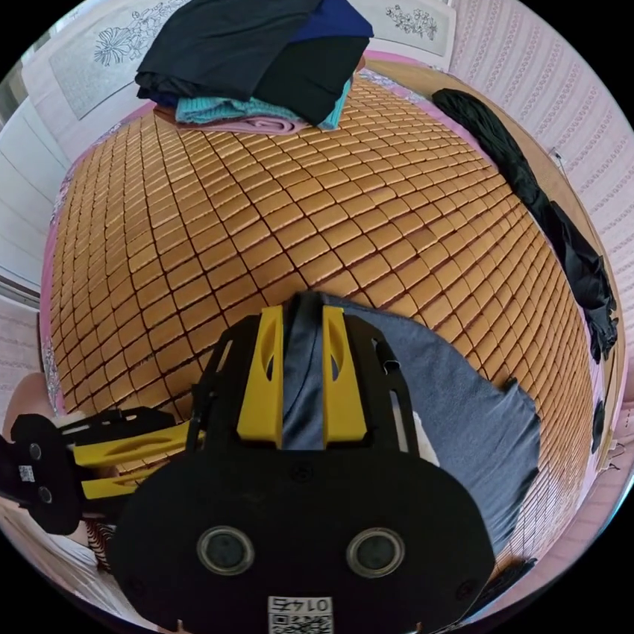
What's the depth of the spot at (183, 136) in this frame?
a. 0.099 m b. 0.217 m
b
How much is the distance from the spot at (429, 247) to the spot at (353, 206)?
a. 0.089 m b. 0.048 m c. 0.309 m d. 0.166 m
a
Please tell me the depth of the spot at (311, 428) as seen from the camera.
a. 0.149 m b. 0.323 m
a
